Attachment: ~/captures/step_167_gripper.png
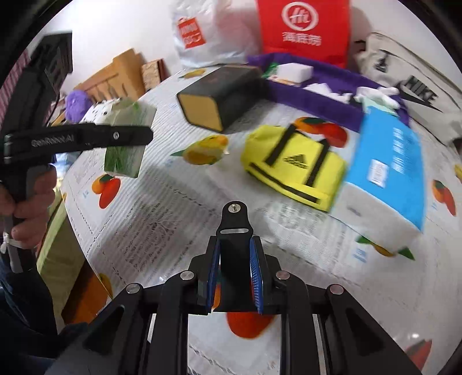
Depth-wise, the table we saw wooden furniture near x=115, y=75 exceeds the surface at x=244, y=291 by 57.8 cm.
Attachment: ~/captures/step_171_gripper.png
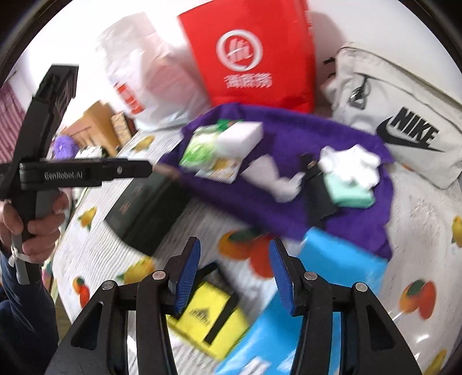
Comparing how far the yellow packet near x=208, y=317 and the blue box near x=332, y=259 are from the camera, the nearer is the blue box.
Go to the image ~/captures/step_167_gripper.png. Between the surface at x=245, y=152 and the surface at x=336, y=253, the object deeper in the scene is the surface at x=245, y=152.
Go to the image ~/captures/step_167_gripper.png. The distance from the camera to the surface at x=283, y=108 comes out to 25.7 cm.
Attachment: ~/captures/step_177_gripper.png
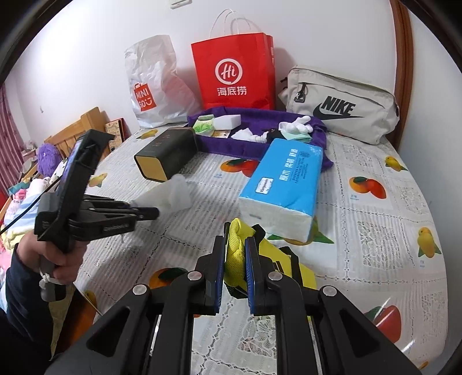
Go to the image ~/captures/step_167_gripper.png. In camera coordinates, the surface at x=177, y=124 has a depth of 27.8 cm.
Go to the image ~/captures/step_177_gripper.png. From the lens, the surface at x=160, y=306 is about 6.0 cm away.
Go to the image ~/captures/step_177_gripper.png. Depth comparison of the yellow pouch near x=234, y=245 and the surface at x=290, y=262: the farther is the surface at x=290, y=262.
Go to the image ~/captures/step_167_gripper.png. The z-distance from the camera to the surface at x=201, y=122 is 24.9 cm.
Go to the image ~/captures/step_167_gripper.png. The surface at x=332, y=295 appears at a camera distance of 5.9 cm.
